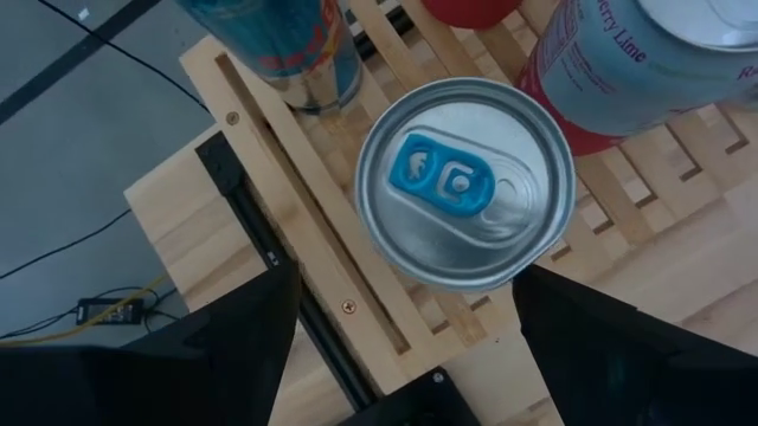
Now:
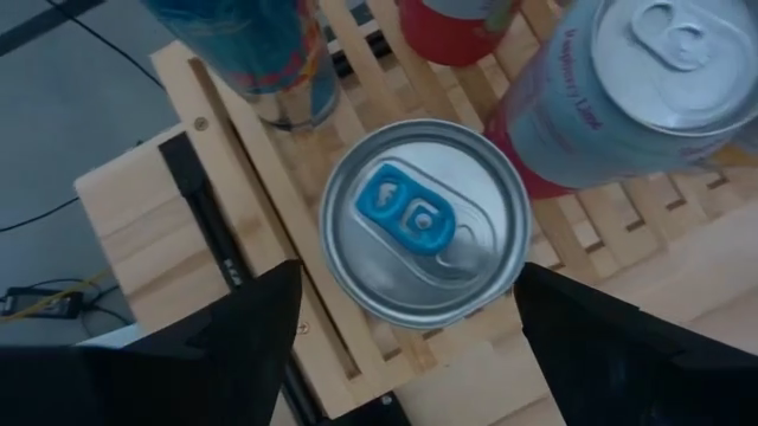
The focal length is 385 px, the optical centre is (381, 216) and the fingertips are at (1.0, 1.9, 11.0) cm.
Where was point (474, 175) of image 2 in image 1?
[508, 129]
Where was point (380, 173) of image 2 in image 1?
[409, 144]
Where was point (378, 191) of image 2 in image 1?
[410, 162]
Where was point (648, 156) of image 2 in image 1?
[702, 83]
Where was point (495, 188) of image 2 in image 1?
[532, 139]
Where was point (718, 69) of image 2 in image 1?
out of view
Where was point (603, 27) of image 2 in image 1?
out of view
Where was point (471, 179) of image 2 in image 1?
[505, 133]
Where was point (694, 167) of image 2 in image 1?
[754, 100]
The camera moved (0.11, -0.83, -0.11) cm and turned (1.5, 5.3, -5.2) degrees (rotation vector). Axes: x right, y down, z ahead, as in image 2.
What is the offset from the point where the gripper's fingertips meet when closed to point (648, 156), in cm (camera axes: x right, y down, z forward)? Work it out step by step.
Same point in image 1: (702, 83)
Lens distortion: small
Corrected for the turn = (702, 83) rotated by (-1.5, -5.3, 5.2) degrees = (653, 129)
Parallax in y = 129 - 156 = -27 px
Pixels from centre = 129 - 216 = -87 px
Depth = (focal length * move down - pixels from centre * move ahead) / parallax = (385 * (-0.83) - (-87) * (-0.11)) / (-27) = (-319.55 - 9.57) / (-27) = -329.12 / (-27) = 12.2 cm
Right of the camera = (x - centre x) * depth / focal length = (648 - 381) * 12.2 / 385 = 8.5 cm
Down from the camera = (y - centre y) * depth / focal length = (156 - 216) * 12.2 / 385 = -1.9 cm
Offset = (right, down, depth) - fingertips = (8.5, -1.9, 12.2) - (1.0, 1.9, 11.0) = (7.5, -3.8, 1.2) cm
If I closed now, would that point be between the fingertips? no
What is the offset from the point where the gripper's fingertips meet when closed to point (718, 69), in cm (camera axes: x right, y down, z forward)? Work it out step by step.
Same point in image 1: out of view, so can't triangulate
Estimated depth ≈ 11.0 cm
Right of the camera ≈ 9.8 cm
Down from the camera ≈ -4.3 cm
Offset = (right, down, depth) - fingertips = (9.8, -4.3, 11.0) - (1.0, 1.9, 11.0) = (8.8, -6.2, 0.0) cm
If I closed now, would that point be between the fingertips? no
